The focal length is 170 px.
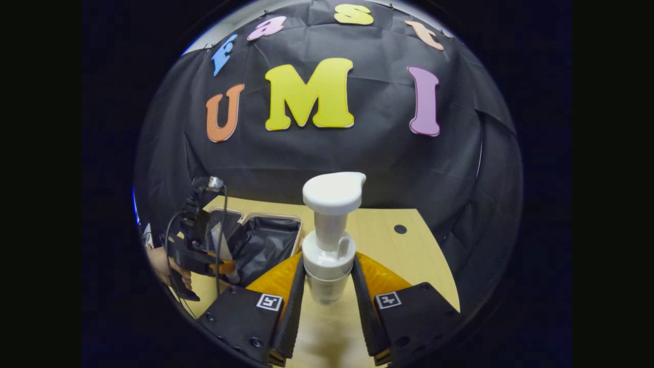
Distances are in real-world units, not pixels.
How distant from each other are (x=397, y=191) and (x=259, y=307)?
730 millimetres

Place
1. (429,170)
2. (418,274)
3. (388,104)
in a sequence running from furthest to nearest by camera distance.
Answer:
(429,170) → (388,104) → (418,274)

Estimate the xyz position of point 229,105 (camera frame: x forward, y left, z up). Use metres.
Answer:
(0.594, 0.453, 0.513)

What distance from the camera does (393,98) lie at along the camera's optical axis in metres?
0.482

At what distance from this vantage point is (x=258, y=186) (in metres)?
0.757

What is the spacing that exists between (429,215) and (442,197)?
13.1 cm

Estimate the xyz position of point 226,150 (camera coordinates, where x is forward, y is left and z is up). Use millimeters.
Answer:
(711, 492, 283)

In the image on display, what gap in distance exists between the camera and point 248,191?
0.780 m

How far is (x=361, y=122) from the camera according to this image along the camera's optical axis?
0.550 m

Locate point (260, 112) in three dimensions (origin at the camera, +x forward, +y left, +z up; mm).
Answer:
(599, 273, 425)

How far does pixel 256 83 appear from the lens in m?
0.532

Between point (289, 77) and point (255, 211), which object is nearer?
point (289, 77)

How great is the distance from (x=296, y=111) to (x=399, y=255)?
0.692 m

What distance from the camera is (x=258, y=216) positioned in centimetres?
56.0

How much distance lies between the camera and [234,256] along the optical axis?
16.91 inches

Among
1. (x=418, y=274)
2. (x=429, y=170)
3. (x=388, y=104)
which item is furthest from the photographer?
(x=429, y=170)

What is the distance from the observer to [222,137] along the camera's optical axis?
68.4 cm

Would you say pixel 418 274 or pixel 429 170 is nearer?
pixel 418 274

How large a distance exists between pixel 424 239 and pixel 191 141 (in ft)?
4.341

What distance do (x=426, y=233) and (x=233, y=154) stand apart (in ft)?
3.084

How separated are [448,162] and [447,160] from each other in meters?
0.014

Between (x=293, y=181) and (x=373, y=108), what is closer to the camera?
(x=373, y=108)

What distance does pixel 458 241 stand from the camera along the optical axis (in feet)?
2.573
